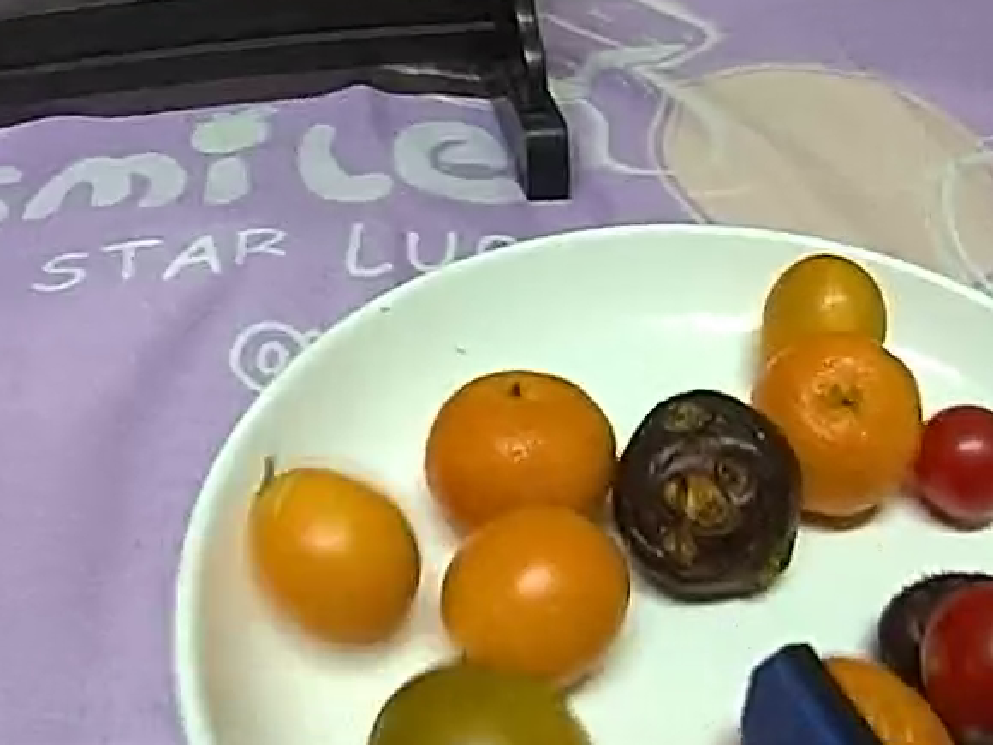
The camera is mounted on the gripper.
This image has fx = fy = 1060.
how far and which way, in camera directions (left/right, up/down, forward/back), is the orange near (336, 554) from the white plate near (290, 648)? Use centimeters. right: 1.0, up: 2.2, back: 0.9
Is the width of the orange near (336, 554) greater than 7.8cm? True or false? False
